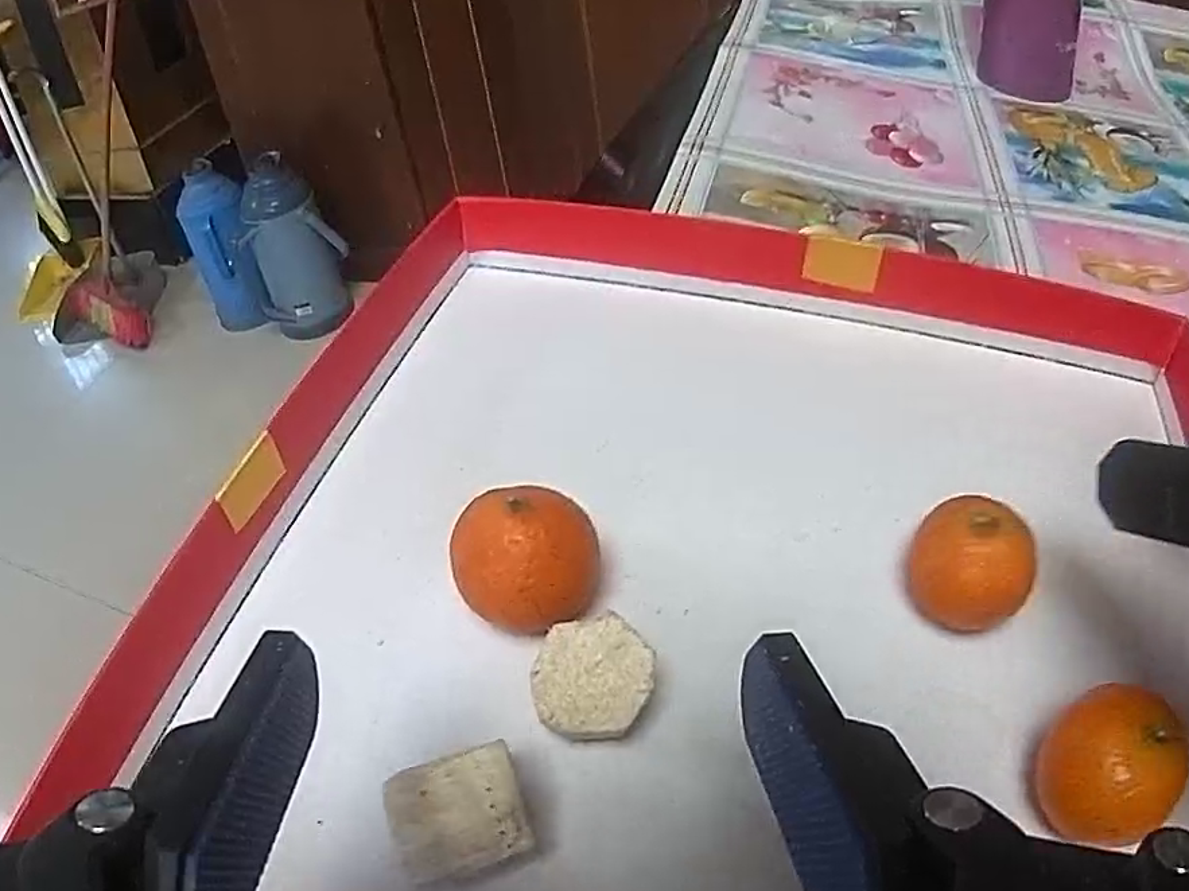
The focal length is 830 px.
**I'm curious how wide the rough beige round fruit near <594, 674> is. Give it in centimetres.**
2.5

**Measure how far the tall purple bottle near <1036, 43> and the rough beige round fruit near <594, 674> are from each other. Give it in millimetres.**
449

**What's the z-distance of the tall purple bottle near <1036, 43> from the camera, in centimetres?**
38.0

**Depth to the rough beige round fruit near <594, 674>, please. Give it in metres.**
0.163

